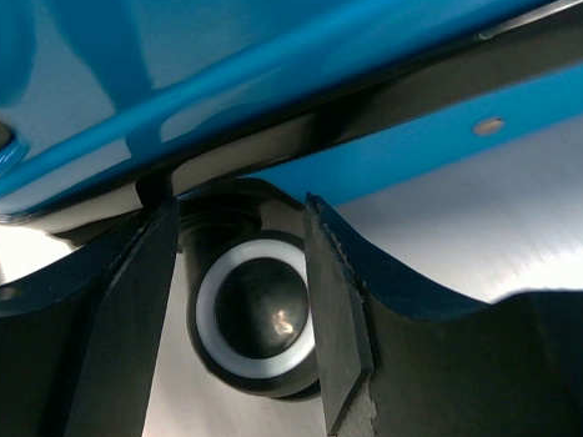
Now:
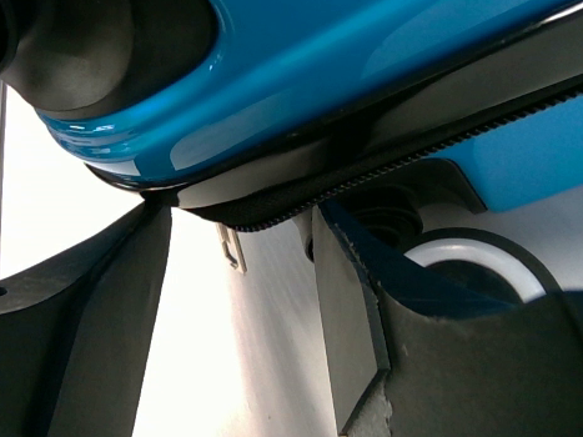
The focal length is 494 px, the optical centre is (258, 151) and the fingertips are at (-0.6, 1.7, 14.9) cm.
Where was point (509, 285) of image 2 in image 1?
[302, 279]
